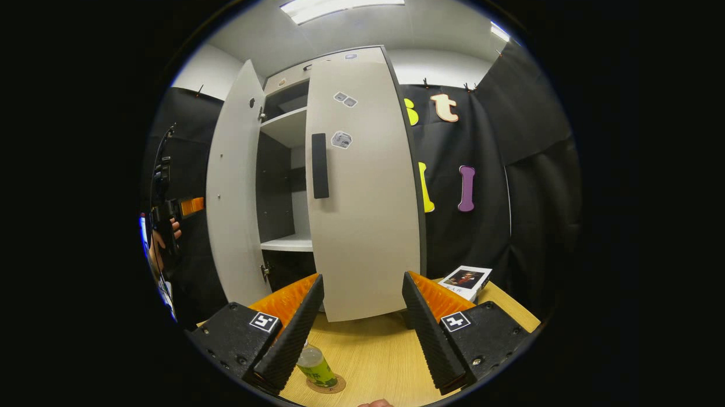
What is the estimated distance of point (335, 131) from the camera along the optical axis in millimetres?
323

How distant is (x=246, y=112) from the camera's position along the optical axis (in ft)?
1.21

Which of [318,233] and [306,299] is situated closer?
[306,299]

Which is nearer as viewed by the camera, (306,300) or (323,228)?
(306,300)

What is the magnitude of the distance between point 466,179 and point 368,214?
0.69 m

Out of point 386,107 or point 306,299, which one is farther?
point 386,107

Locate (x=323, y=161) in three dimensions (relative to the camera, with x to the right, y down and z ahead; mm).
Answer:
(-70, -88, 309)

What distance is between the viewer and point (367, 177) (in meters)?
0.33

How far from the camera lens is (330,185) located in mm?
317

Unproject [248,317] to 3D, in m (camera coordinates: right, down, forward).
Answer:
(-0.061, 0.067, 0.056)

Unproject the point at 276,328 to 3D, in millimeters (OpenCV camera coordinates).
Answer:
(-43, 69, 55)

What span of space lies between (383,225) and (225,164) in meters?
0.41

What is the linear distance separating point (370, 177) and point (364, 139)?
0.09 m

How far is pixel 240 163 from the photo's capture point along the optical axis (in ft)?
1.25

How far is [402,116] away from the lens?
34.6 cm

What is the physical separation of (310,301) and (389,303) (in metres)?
0.29

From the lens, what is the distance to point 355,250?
31.7 cm

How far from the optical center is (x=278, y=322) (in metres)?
0.06

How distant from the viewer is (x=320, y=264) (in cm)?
30.5

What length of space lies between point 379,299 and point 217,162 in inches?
20.07

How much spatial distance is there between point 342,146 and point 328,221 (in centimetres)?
16.3
